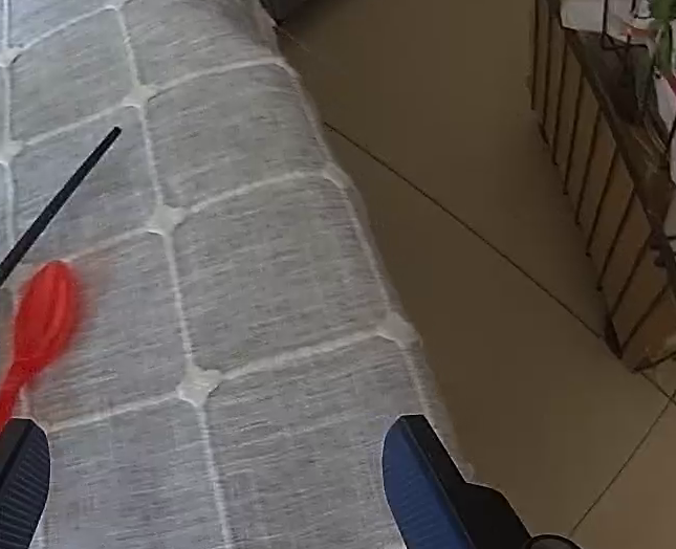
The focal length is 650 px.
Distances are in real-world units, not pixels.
**Distance, point x=161, y=533 to point x=127, y=329? A rough figure will do.**
About 3 inches.

**Work out how far point x=283, y=521 is from the camera's viewpoint. A rough figure will do.**
About 8 inches.

**ok so point x=127, y=329 and point x=562, y=407, which one is further away from the camera in this shot**
Point x=562, y=407.

